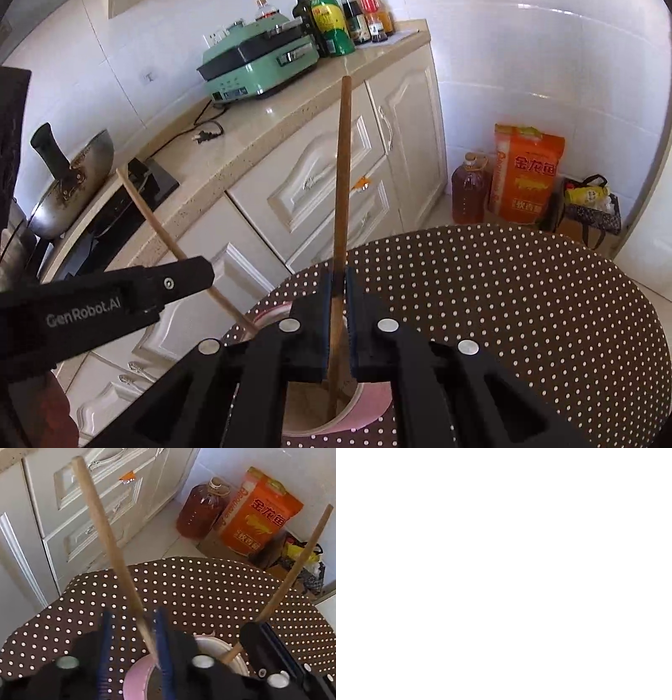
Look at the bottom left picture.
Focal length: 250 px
[request] Find the depth of the dotted tablecloth at 210,588. I need it in cm.
[reply] 29.5
[request] Would the oil jug at 204,511 make it through a 36cm-wide passage? Write 1 for yes and 0 for no.
[reply] 1
[request] Distance between the oil jug at 204,511 and the orange bag at 263,515 please
I need it in cm.
[reply] 25.5
[request] Give me the depth of the oil jug at 204,511. I need it in cm.
[reply] 101.4
